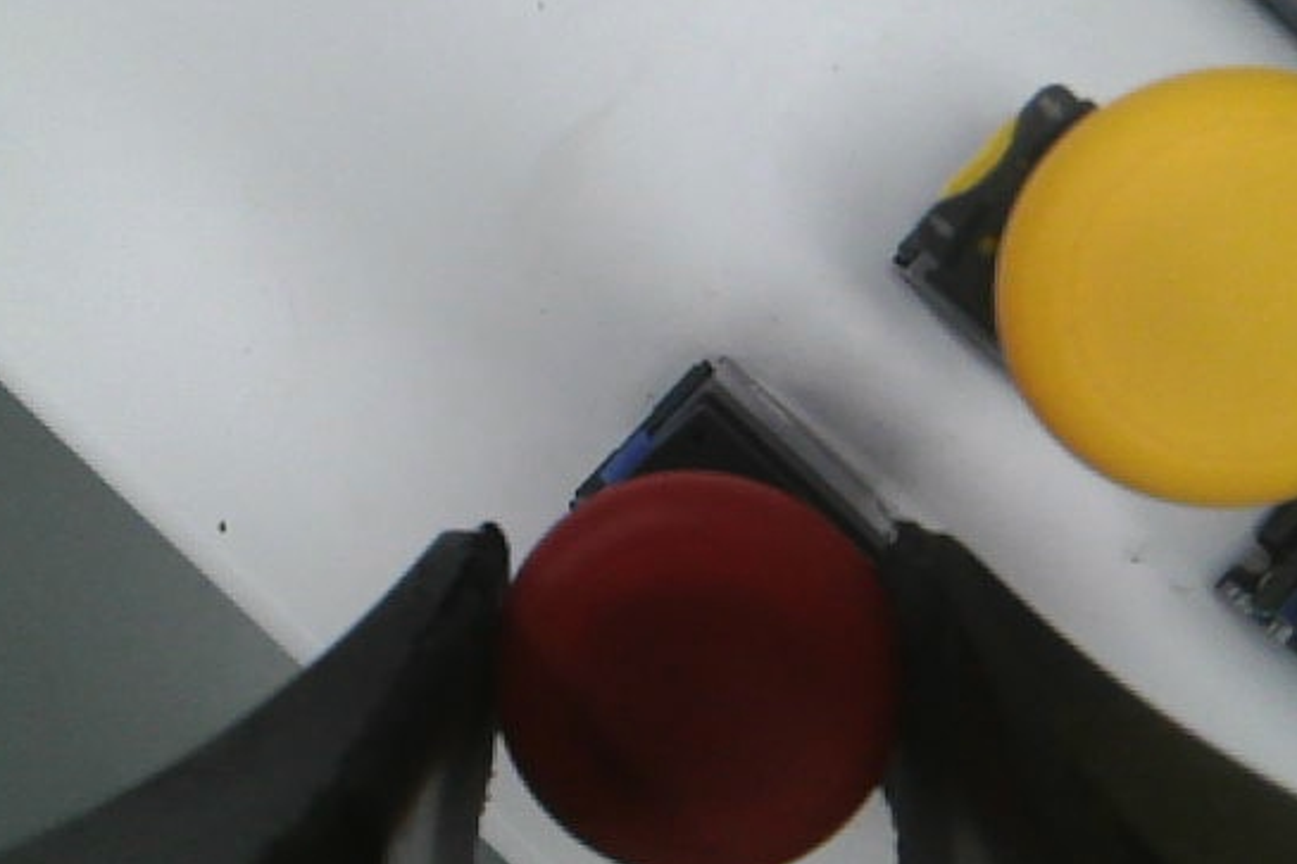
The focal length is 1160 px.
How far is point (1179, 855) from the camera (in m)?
0.064
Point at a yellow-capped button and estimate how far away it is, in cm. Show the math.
Location: (1224, 291)
Endpoints: (1224, 70), (1224, 503)
Apparent size = 503 - 70 = 433 px
Actual size ≈ 3.8 cm
Depth = focal length * actual size / apparent size = 1160 * 3.8 / 433 = 10.2 cm
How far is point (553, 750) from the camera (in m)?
0.115
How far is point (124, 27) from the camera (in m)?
0.181
